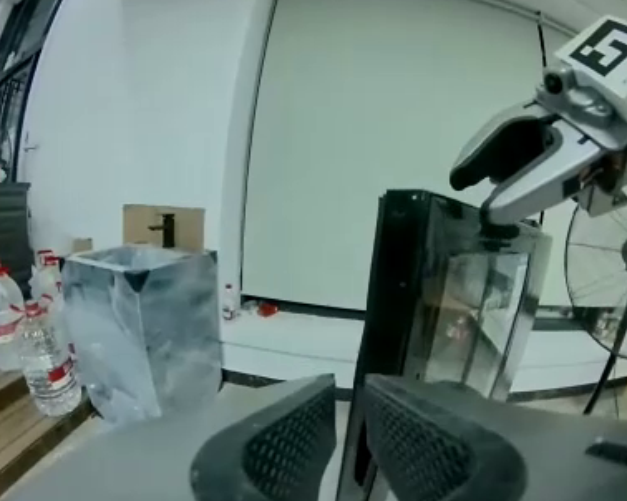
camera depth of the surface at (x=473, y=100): 1.11 m
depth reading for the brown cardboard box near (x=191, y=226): 1.27 m
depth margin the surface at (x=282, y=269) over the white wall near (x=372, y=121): 0.22 m
